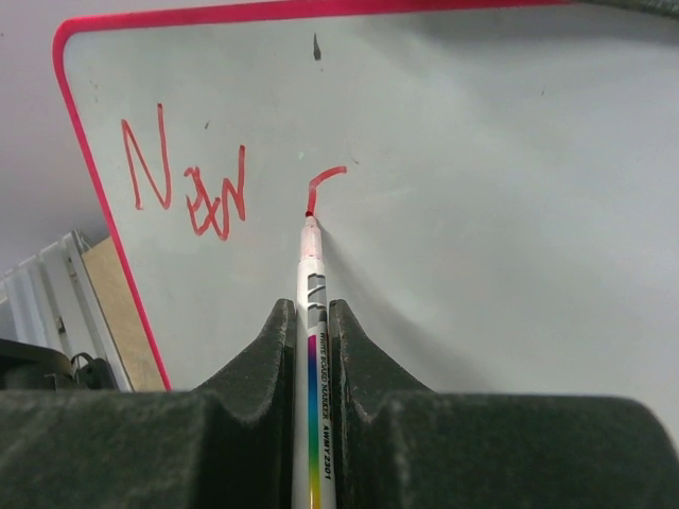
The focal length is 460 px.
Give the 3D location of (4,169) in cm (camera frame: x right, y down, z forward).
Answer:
(-34.8, -8.9, 46.1)

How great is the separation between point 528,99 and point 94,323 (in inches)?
18.47

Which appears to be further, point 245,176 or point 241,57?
point 245,176

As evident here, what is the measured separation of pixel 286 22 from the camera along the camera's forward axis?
15.6 centimetres

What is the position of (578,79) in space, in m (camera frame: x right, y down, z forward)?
(0.065, -0.048, 0.127)

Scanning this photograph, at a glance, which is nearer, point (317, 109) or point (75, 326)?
point (317, 109)

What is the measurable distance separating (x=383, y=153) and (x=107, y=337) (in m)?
0.403

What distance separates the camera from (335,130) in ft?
0.548

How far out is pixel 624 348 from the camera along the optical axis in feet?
0.520

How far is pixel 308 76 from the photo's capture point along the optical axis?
161 millimetres

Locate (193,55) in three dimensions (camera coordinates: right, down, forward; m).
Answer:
(-0.057, -0.078, 0.178)

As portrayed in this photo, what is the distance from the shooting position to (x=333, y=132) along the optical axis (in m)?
0.168

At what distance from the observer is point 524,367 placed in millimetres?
179

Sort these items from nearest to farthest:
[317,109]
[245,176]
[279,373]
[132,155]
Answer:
1. [279,373]
2. [317,109]
3. [245,176]
4. [132,155]

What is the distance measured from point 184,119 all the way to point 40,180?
39.5cm

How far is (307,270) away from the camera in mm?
163

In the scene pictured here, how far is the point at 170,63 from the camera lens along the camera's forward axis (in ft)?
0.603

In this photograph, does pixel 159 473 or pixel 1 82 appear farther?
pixel 1 82

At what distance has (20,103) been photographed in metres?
0.433

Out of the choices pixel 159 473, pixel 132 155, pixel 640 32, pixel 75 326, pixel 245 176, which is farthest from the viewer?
pixel 75 326

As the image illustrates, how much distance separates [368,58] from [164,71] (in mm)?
91

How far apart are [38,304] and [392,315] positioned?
18.42 inches

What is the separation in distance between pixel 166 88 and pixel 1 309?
46.3 cm
